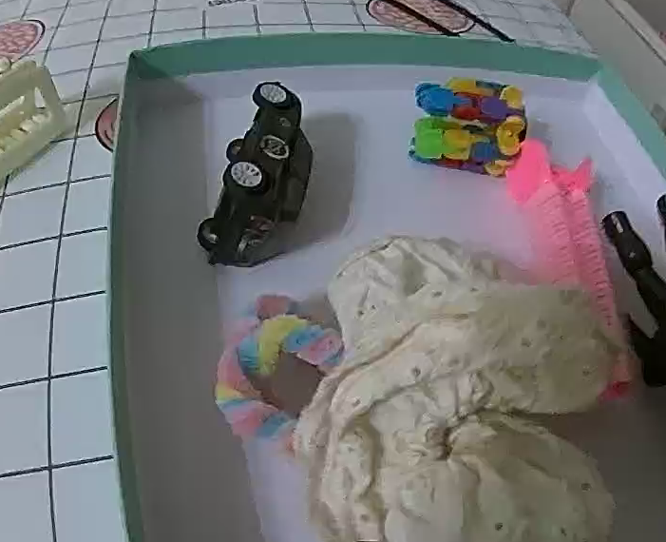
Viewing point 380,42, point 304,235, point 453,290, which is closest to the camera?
point 453,290

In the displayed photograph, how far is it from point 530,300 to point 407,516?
0.175ft

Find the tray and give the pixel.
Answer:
(123, 291)

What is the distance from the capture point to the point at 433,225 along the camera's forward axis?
217 mm

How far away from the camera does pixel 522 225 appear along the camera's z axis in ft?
0.733

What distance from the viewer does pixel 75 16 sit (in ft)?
1.009

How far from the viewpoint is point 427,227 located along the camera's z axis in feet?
0.708

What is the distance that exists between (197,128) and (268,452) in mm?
142

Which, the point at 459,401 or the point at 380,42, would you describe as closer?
the point at 459,401

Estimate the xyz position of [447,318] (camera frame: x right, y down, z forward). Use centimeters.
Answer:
(2.5, 1.0, 12.8)

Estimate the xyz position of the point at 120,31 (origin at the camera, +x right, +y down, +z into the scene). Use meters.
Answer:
(-0.122, -0.139, 0.296)

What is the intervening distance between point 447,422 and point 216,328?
0.089 metres

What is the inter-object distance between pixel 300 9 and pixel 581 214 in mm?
215

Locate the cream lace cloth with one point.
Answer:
(447,424)

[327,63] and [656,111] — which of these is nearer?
[327,63]

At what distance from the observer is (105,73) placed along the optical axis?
0.883 feet

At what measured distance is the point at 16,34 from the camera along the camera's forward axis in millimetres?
295

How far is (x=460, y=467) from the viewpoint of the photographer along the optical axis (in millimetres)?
105

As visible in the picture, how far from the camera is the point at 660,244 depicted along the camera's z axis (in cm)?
23.2
